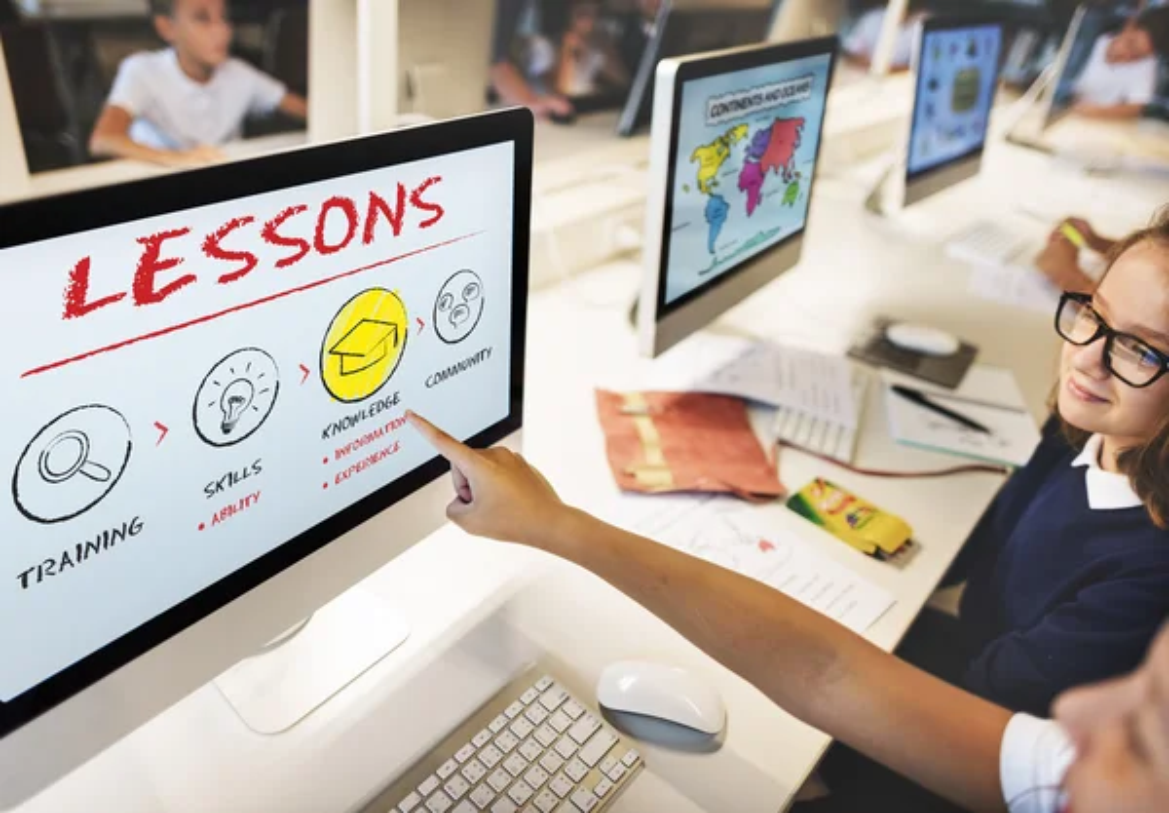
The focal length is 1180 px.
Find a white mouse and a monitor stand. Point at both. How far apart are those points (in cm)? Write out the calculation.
White mouse: at (661, 695), depth ≈ 108.6 cm
Monitor stand: at (312, 661), depth ≈ 111.7 cm
Difference in the image plane ≈ 32.8 cm
Depth difference = 111.7 - 108.6 = 3.1 cm
Distance = √(difference in the image plane² + depth difference²) = √(32.8² + 3.1²) = 32.9 cm
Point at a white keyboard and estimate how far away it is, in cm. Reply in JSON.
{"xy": [823, 427], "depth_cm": 153.2}
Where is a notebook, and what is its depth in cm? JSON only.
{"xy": [973, 404], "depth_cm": 163.7}
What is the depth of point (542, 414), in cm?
151.8
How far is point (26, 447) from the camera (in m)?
0.82
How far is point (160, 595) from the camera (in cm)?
92.2
